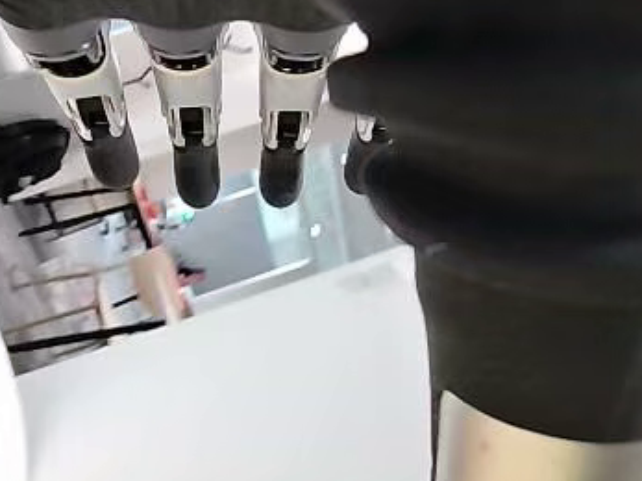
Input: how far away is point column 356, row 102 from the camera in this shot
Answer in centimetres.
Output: approximately 6.8cm
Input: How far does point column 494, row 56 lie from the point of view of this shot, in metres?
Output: approximately 0.055m
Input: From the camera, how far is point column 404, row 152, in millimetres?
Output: approximately 68mm
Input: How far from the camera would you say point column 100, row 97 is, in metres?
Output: approximately 0.141m
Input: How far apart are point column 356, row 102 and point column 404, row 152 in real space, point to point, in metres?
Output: approximately 0.008m
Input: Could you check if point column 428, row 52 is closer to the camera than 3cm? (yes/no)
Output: no
